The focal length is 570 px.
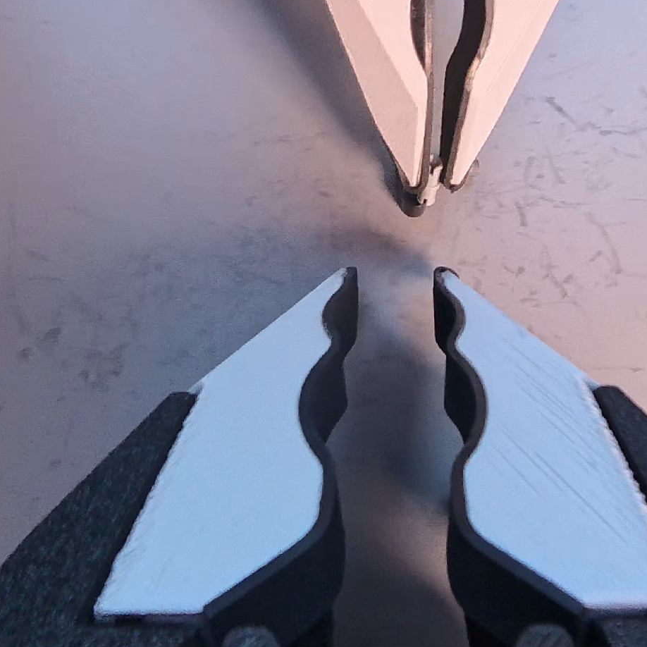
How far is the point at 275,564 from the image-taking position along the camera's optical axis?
68 millimetres

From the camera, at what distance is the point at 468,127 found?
130 mm

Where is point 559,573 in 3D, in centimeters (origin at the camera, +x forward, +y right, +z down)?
(6.3, 2.8, 2.9)

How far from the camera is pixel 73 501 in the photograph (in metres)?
0.08

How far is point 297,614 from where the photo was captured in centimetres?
7.2

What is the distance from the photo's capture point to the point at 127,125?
0.571 feet

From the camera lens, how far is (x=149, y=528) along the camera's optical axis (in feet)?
0.25

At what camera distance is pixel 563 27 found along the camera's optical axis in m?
0.17

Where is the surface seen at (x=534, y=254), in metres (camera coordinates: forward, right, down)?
(0.158, 0.062, -0.020)

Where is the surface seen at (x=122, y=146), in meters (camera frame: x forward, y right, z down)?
(0.172, -0.055, -0.051)

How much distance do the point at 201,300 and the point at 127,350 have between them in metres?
0.02

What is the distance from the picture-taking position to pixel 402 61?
0.12 m

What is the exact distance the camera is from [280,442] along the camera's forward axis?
0.09 meters
